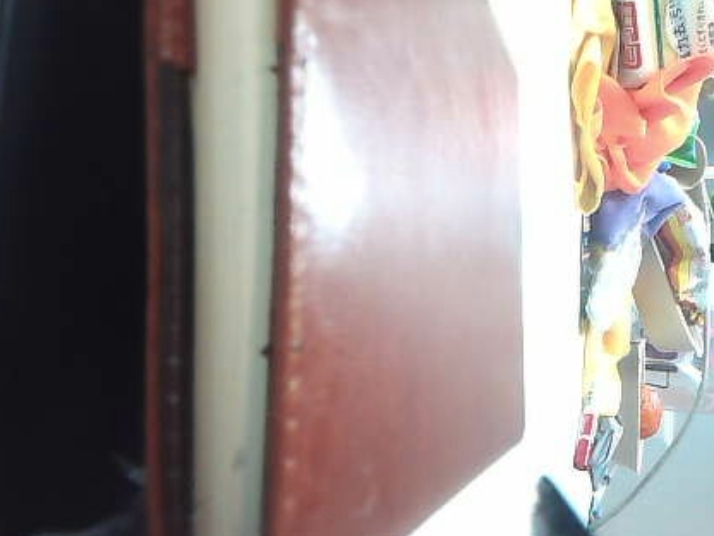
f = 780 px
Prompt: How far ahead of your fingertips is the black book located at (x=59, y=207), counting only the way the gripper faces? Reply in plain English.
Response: Moving straight along its axis, the tool tip reaches the level of the black book located at (x=59, y=207) after 0.026 meters.

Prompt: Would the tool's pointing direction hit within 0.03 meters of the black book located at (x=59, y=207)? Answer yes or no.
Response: No

